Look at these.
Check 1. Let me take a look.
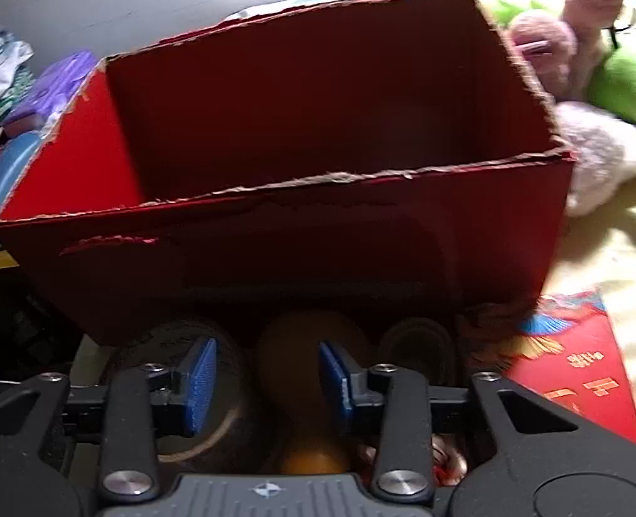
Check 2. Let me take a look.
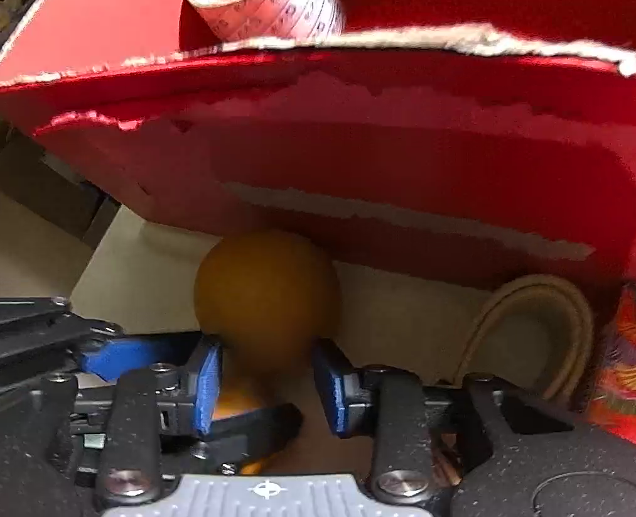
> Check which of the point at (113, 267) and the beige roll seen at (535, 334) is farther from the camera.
The point at (113, 267)
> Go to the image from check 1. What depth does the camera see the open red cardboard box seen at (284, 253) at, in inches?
About 8.4 inches
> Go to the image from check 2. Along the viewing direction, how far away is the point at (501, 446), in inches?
About 2.6 inches
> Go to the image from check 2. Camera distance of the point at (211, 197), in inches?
About 7.2 inches
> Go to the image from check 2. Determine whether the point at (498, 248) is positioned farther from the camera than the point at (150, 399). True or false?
True
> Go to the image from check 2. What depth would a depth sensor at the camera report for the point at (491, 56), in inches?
About 2.6 inches
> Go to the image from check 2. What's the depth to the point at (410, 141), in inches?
About 3.9 inches
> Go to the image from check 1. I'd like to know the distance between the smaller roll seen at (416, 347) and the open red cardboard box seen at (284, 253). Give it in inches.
About 3.1 inches
